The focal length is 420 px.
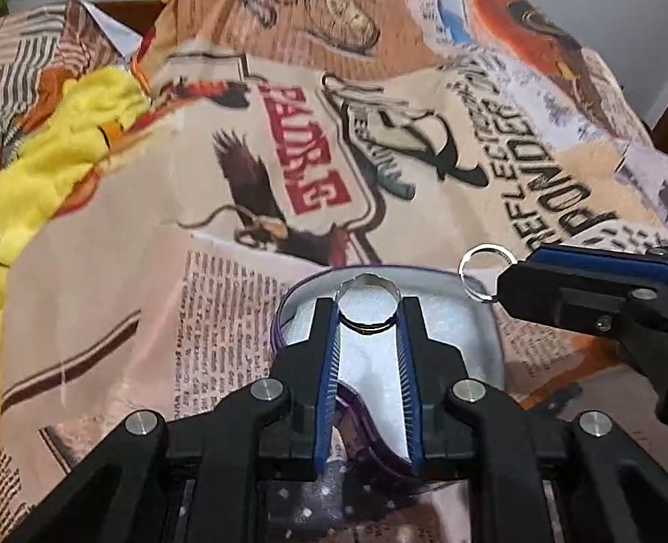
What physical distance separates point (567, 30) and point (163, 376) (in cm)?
189.4

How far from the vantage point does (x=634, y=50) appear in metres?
1.391

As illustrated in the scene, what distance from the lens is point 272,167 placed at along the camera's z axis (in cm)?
24.9

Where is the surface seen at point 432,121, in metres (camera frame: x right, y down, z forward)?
(0.075, -0.114, 0.295)

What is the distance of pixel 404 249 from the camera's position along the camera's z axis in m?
0.242

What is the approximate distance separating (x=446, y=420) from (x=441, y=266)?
171 millimetres

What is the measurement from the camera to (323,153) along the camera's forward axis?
0.263 m

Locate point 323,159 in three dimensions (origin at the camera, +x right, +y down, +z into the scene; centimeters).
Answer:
(-0.7, -7.2, 26.1)

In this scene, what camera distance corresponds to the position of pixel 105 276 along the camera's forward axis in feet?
0.632

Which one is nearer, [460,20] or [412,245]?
[412,245]

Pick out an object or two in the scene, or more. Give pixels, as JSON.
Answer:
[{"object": "purple-rimmed clear tray", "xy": [475, 346]}, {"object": "plain silver ring", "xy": [366, 307]}]

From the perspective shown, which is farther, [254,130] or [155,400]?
[254,130]

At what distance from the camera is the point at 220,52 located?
1.325 feet

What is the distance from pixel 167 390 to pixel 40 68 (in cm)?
78.1

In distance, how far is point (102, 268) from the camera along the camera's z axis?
0.195 meters

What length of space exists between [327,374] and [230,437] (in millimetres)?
29

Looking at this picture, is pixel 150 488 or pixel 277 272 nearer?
pixel 150 488

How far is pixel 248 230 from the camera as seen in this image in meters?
0.213
